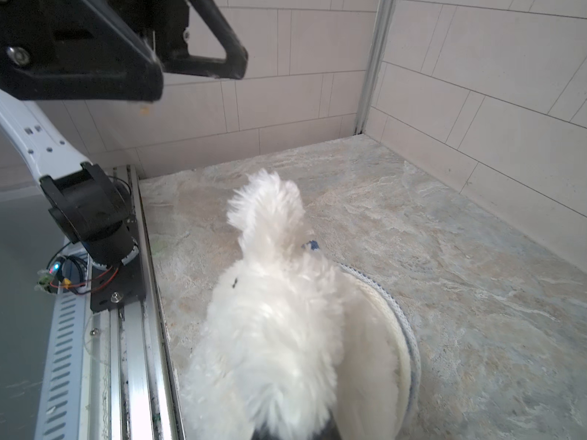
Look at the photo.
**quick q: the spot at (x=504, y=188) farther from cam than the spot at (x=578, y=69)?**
yes

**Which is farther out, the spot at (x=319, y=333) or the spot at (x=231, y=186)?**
spot at (x=231, y=186)

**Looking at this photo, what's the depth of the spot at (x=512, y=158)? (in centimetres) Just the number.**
55.8

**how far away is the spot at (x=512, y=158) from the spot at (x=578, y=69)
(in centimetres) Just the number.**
15.7

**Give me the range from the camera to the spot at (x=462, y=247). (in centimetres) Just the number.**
49.7

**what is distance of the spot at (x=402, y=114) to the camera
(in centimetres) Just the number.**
76.9

